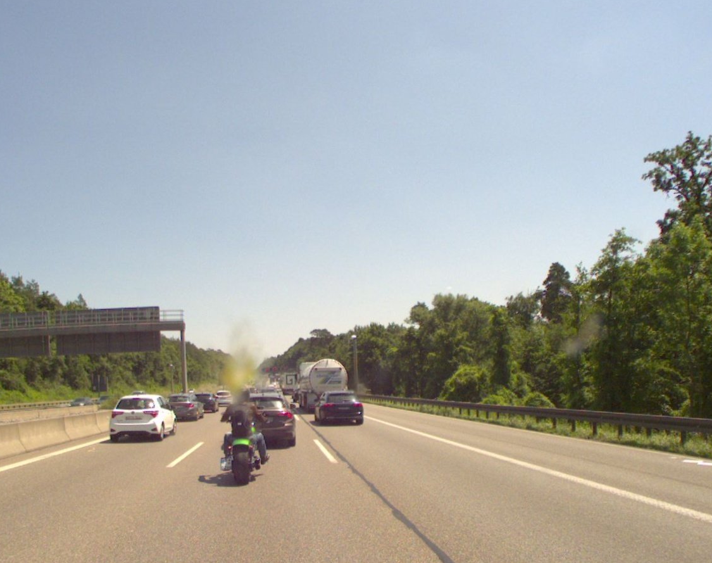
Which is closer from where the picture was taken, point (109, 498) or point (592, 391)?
point (109, 498)

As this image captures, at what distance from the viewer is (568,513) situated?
7414 mm

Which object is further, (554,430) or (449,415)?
(449,415)

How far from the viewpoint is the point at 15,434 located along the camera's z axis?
47.8ft

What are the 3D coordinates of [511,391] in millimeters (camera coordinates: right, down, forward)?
(13502, 9901, 56329)

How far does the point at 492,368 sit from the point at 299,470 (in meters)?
48.7

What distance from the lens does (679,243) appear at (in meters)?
29.8

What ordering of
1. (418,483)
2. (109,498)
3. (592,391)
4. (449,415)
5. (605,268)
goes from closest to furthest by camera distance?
(109,498)
(418,483)
(449,415)
(605,268)
(592,391)

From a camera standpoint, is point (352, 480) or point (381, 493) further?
point (352, 480)

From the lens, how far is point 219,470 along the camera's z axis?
11108mm

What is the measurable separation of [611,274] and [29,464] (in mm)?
34135

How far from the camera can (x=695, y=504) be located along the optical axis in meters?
8.18

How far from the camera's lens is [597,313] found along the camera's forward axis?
1488 inches

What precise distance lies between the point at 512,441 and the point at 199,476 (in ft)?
32.4

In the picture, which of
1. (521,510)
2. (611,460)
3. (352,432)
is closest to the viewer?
(521,510)

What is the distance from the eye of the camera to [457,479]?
10324 millimetres

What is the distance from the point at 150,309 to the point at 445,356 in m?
33.2

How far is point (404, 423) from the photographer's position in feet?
87.5

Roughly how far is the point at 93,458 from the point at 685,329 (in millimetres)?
27654

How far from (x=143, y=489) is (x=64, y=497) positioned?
48.0 inches

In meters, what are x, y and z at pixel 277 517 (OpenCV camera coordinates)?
(-0.97, 2.85, 7.11)

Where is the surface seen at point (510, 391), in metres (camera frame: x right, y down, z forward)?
(13.49, 9.95, 56.69)

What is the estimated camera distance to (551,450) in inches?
587
